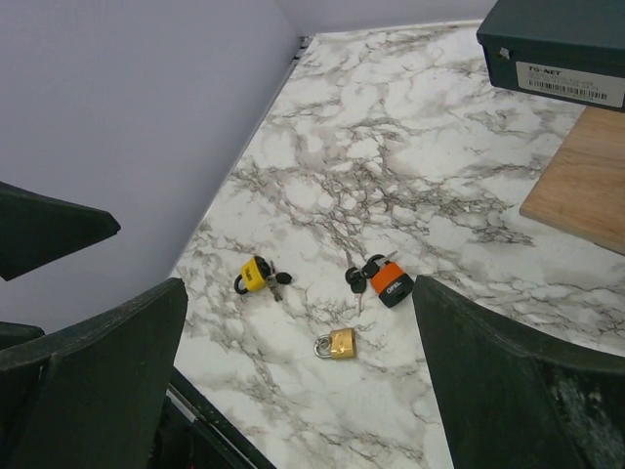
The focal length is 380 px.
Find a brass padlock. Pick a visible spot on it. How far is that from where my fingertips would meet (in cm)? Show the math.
Where the fingertips would meet: pixel (299, 287), depth ~ 14.9 cm
Brass padlock: pixel (337, 346), depth ~ 48.7 cm
Forward = object depth - fingertip depth = 48.7 - 14.9 = 33.8 cm
Right of the fingertips ~ 3.4 cm
Down from the fingertips ~ 12.0 cm
Total distance = sqrt(forward**2 + right**2 + down**2) = sqrt(33.8**2 + 3.4**2 + 12.0**2) = 36.0 cm
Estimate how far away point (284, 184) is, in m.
0.675
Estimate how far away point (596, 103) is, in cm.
18.7
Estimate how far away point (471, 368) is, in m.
0.099
